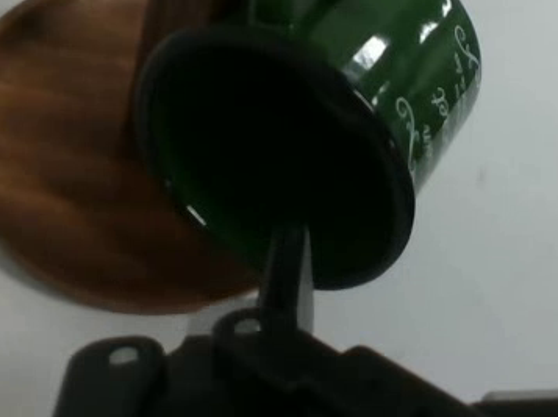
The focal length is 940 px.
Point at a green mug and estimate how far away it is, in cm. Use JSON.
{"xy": [268, 138], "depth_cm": 31.5}
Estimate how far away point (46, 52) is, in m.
0.361
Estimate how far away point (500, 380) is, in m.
0.365
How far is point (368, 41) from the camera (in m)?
0.258
